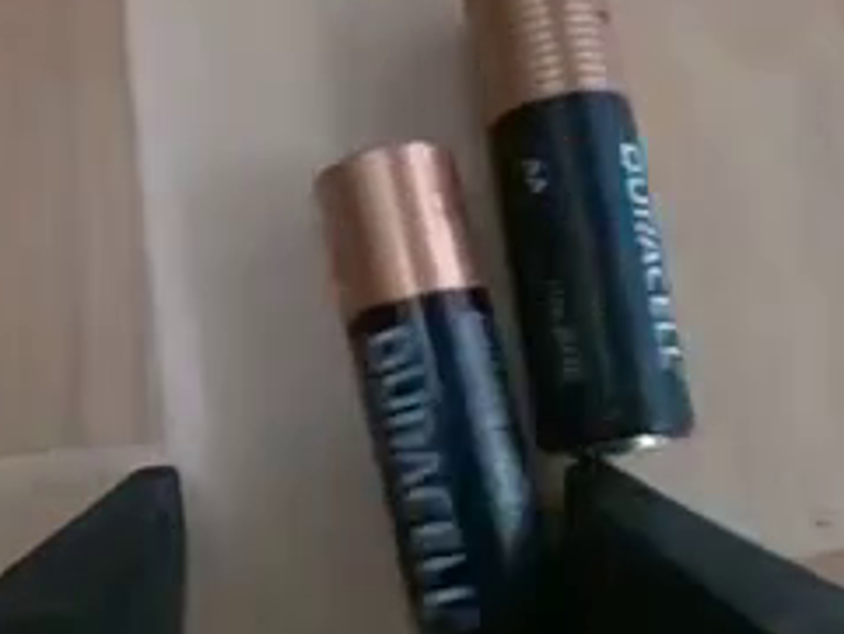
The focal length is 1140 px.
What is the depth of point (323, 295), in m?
0.112
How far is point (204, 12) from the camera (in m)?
0.118
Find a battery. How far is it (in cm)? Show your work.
Position in the image: (593, 299)
Endpoints: (501, 210), (649, 185)
Size in the image = sqrt((649 - 501)^2 + (210 - 185)^2) = 150 px
Real size ≈ 1.3 cm
Distance from the camera = focal length * real size / size in the image = 1140 * 1.3 / 150 = 9.9 cm
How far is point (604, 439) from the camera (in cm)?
9.4
